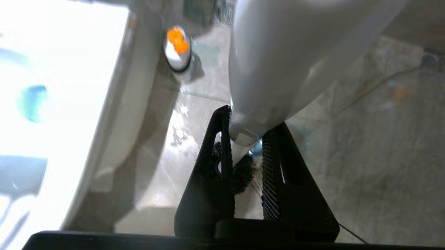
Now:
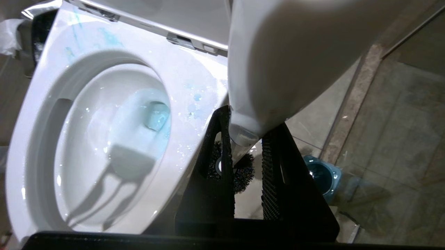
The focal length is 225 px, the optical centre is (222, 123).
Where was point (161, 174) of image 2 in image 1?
[49, 173]
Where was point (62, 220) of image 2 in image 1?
out of view
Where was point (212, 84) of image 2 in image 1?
[90, 42]
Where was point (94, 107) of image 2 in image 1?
out of view
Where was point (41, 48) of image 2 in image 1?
out of view
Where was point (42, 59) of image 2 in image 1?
out of view
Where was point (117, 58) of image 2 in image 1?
out of view
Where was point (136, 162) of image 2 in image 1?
[25, 170]
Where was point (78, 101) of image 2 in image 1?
out of view
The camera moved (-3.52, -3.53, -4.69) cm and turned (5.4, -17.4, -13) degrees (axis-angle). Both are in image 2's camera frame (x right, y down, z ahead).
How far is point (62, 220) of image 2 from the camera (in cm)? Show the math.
Match in image 1: out of view, so can't triangulate
Depth ≈ 46.4 cm
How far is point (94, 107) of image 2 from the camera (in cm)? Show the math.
Match in image 1: out of view, so can't triangulate
Depth ≈ 53.9 cm
